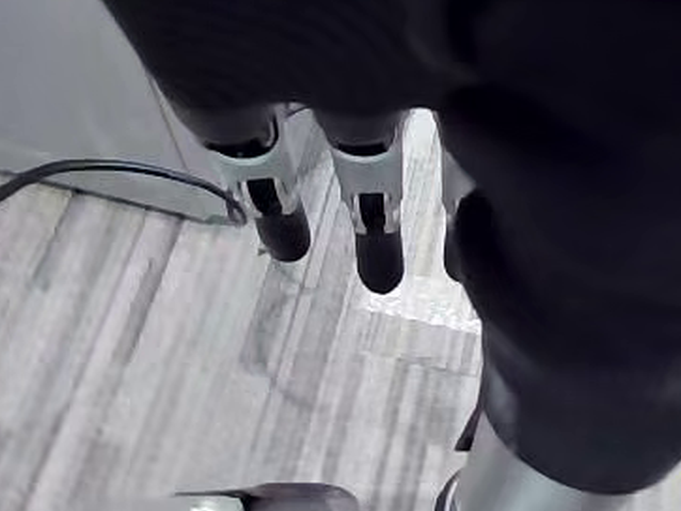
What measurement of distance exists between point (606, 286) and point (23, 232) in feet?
2.562

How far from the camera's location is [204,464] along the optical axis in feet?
2.024

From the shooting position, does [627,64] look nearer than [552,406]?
Yes

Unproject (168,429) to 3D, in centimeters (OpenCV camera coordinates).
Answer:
(-18.4, 19.0, 63.6)

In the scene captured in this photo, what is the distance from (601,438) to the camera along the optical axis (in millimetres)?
80

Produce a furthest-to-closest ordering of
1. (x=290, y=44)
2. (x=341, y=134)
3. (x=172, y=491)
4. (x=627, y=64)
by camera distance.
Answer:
(x=172, y=491) > (x=341, y=134) > (x=290, y=44) > (x=627, y=64)

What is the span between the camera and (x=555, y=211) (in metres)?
0.060

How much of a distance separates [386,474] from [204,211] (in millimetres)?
372

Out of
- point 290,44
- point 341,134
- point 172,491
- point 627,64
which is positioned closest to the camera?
point 627,64

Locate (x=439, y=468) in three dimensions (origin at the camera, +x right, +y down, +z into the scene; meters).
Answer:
(0.107, 0.236, 0.596)

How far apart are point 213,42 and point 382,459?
585mm

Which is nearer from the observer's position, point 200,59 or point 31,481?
point 200,59

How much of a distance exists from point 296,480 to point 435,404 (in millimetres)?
173

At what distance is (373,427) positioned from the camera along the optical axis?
0.619 meters

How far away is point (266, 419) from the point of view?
2.063ft

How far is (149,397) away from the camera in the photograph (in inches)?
25.66

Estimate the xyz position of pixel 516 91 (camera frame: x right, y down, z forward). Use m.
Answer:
(0.017, -0.016, 0.057)

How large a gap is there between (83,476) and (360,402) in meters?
0.294

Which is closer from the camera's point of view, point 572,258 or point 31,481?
point 572,258

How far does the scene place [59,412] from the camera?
2.144ft

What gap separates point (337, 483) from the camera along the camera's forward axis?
59.8 centimetres

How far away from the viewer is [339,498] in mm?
585

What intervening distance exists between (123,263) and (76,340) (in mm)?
100
